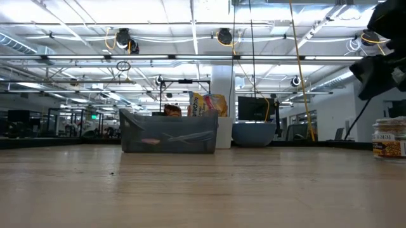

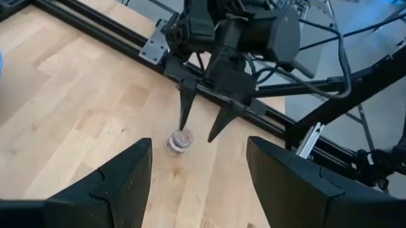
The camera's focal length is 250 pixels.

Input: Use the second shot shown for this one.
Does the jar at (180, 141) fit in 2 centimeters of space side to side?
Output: no
